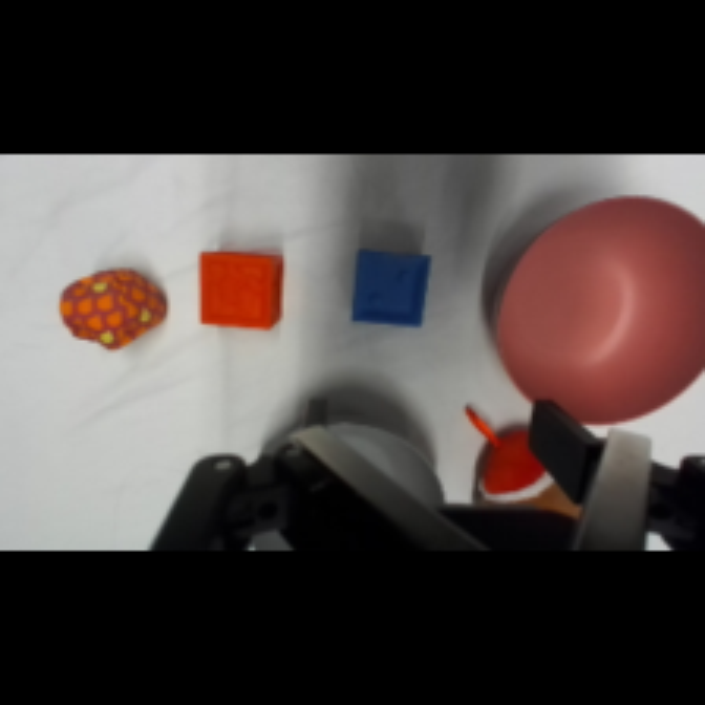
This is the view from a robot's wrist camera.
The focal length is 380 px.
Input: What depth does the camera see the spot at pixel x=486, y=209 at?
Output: ~13.0 inches
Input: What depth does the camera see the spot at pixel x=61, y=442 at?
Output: ~15.0 inches
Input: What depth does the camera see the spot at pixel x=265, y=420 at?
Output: ~14.8 inches
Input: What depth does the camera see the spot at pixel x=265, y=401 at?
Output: ~14.6 inches
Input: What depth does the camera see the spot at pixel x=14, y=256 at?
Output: ~13.3 inches
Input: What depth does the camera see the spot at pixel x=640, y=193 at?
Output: ~12.9 inches
